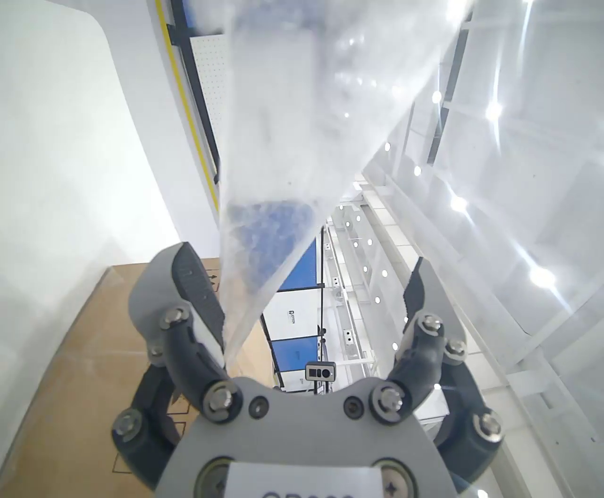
Question: Report the depth value at the box near (x=71, y=353). (in feet)
Answer: 0.7

Question: Report the depth value at the surface at (x=164, y=176). (in feet)
Answer: 4.7

Question: Report the depth value at the surface at (x=294, y=270). (in feet)
Answer: 9.6

